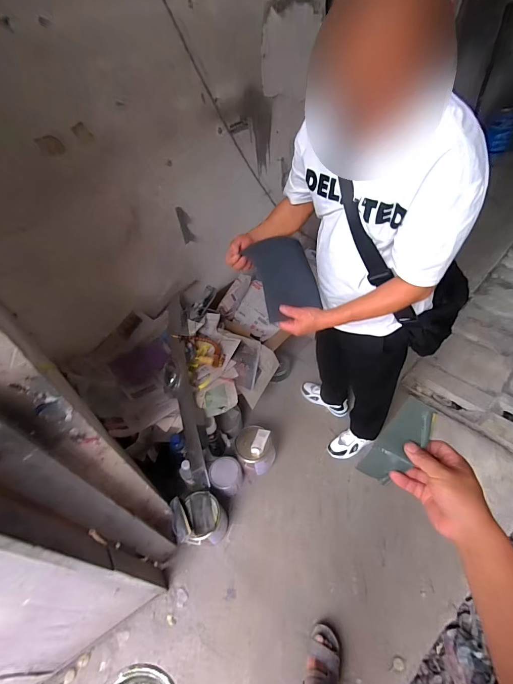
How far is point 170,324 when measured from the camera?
1.477m

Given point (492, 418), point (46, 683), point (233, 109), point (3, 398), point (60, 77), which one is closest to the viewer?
point (3, 398)

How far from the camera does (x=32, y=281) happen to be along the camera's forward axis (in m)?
1.153

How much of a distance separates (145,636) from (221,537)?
385 millimetres

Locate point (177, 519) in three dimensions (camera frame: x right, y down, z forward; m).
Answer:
(-0.288, 0.647, 1.203)

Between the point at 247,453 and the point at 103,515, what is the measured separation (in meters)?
0.610

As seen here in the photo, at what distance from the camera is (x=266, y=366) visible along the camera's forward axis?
155.4 cm

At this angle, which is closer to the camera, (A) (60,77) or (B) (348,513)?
(A) (60,77)

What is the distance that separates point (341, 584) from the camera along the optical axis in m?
1.186

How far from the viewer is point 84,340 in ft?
4.497

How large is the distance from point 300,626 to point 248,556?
0.272 m

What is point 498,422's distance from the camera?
1525 mm

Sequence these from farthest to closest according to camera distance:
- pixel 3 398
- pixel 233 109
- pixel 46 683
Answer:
1. pixel 233 109
2. pixel 46 683
3. pixel 3 398

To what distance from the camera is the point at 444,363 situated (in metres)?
1.826

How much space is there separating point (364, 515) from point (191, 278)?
4.300ft

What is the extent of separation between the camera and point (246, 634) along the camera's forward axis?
1.107 metres

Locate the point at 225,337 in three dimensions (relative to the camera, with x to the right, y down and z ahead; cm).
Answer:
(-14.3, -2.1, 150.3)

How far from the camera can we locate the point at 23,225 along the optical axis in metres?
1.073

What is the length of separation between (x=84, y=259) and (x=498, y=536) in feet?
4.602

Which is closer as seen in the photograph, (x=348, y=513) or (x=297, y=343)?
(x=348, y=513)

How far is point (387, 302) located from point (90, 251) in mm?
1122

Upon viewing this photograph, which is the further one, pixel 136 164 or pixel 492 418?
pixel 492 418

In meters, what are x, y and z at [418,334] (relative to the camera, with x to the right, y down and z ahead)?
(0.416, -0.020, 0.846)
